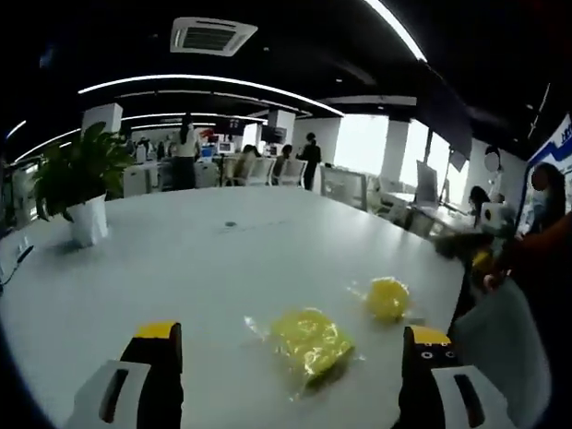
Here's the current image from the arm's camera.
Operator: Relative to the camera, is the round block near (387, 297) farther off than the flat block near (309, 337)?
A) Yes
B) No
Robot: A
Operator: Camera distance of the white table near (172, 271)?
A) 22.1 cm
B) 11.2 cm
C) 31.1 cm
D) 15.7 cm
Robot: C
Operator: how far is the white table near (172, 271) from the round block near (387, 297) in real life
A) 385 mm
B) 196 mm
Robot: A
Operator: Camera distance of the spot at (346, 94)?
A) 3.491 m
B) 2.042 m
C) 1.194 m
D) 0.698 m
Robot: A
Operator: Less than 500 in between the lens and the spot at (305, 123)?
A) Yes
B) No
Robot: A
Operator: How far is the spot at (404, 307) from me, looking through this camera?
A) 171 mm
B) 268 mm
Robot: B
